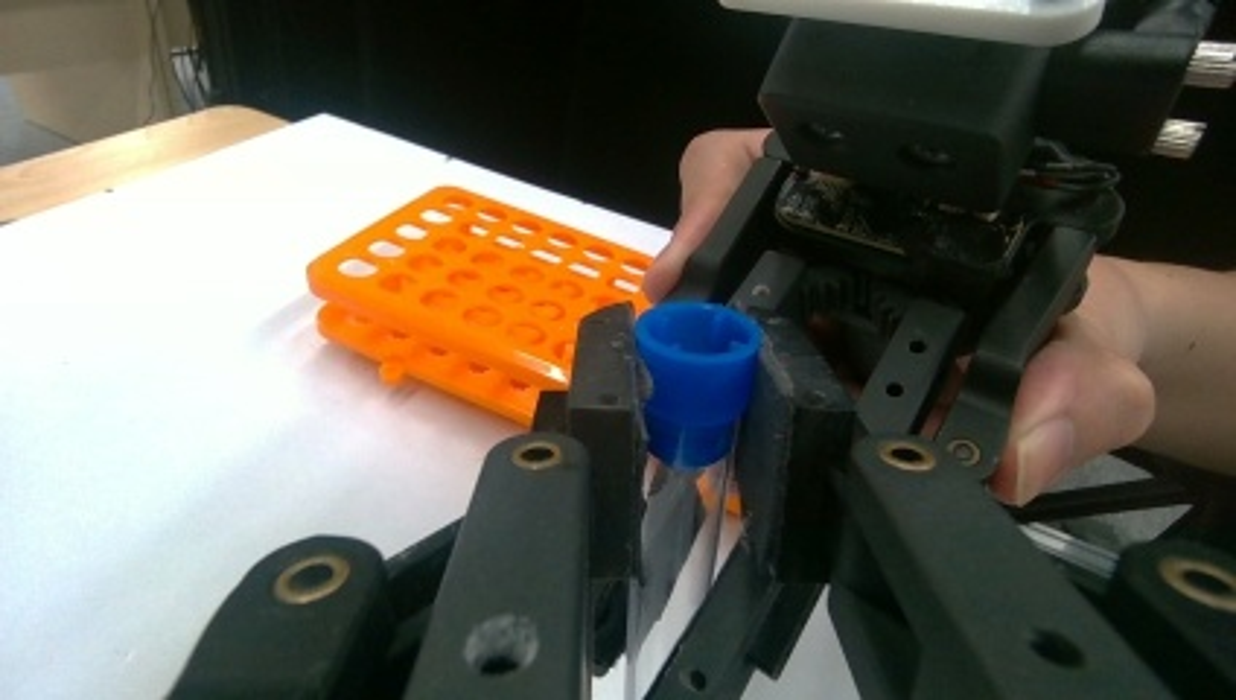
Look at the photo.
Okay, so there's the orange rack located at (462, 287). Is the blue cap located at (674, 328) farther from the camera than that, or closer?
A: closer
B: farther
A: closer

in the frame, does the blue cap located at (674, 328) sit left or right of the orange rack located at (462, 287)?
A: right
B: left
A: right

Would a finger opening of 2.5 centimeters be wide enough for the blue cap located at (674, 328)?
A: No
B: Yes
B: Yes

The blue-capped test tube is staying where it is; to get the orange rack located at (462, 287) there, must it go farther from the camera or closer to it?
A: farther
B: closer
B: closer

